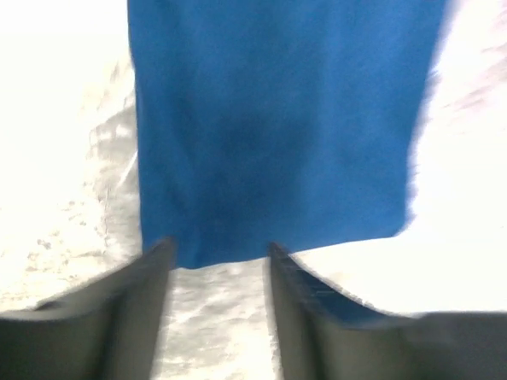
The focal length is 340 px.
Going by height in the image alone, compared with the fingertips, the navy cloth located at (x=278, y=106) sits higher.
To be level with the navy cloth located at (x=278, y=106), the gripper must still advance 0.093 metres.
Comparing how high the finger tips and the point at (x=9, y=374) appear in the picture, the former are higher.
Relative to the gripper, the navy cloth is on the right.
